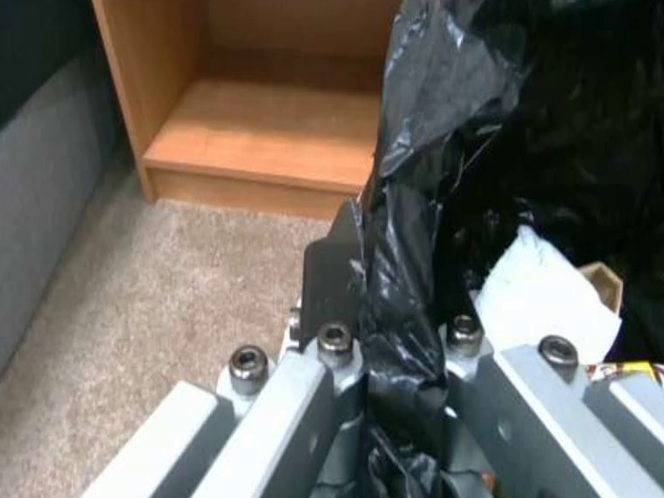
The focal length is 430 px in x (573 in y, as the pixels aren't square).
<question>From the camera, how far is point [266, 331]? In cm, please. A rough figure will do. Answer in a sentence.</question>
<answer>Point [266, 331] appears at a camera distance of 52 cm.</answer>
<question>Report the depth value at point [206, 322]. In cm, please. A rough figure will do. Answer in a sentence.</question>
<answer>The distance between the camera and point [206, 322] comes out to 52 cm.</answer>
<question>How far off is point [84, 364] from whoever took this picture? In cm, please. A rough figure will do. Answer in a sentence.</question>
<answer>As far as I can tell, point [84, 364] is 48 cm from the camera.</answer>
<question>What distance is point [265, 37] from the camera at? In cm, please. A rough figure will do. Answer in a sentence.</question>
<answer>In this image, the depth of point [265, 37] is roughly 80 cm.</answer>
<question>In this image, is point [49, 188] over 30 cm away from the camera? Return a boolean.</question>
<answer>True</answer>
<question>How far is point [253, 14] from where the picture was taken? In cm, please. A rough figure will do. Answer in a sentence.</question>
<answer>The range from the camera to point [253, 14] is 77 cm.</answer>
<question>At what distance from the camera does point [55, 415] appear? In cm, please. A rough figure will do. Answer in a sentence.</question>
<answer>Point [55, 415] sits 45 cm from the camera.</answer>
